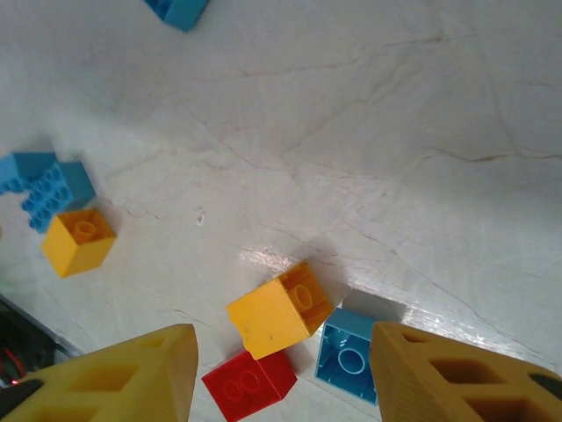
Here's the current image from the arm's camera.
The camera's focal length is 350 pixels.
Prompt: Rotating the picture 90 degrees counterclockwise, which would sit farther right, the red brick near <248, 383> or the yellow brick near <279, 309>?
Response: the red brick

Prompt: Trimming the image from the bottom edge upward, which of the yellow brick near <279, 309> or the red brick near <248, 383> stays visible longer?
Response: the yellow brick

